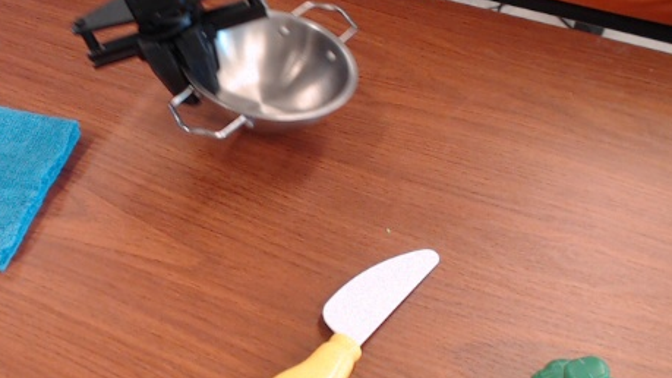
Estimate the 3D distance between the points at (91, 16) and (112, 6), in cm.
1.2
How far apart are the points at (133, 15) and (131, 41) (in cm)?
2.1
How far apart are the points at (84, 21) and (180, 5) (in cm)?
5.7
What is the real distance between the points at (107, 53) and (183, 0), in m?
0.057
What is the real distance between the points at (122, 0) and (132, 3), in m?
0.024
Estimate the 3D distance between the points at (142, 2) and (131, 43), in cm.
3.3
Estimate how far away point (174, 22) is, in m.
0.475
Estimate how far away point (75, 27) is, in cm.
47.3
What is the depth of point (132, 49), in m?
0.481
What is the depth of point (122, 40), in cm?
48.2
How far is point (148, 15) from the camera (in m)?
0.456
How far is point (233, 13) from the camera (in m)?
0.465
